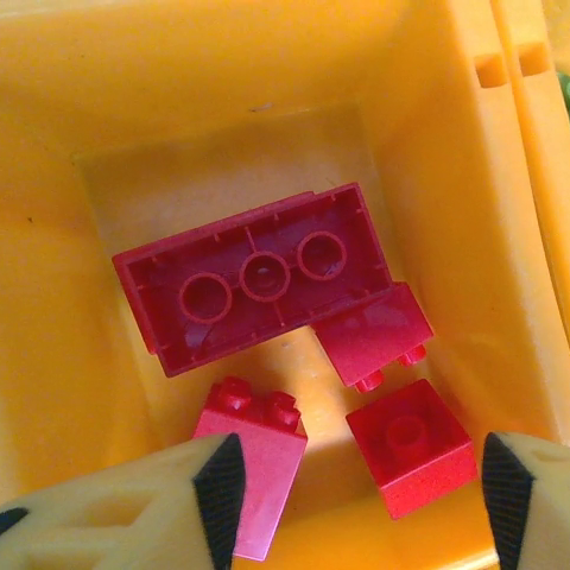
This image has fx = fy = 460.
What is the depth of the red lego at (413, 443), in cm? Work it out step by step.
Actual size ≈ 3.6 cm
Endpoints: (390, 394), (439, 496)
Size in the image = sqrt((439 - 390)^2 + (496 - 394)^2) = 113 px
Depth = focal length * actual size / size in the image = 460 * 3.6 / 113 = 14.7 cm
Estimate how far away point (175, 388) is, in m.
0.16
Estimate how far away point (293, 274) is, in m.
0.12
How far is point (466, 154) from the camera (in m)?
0.10
